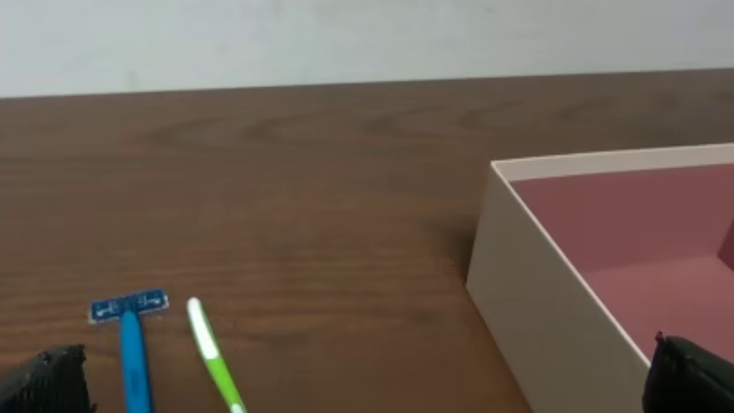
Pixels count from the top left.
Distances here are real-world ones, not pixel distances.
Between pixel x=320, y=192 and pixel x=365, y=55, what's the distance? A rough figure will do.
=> Approx. 225 mm.
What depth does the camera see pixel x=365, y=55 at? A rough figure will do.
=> Approx. 616 mm.
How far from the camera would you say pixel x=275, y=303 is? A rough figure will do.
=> Approx. 350 mm.
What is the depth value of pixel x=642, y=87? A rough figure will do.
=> Approx. 671 mm.
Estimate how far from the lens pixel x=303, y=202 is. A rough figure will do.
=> Approx. 439 mm.
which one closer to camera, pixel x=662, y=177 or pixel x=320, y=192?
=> Pixel x=662, y=177.
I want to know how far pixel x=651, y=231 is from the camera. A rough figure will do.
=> Approx. 379 mm.
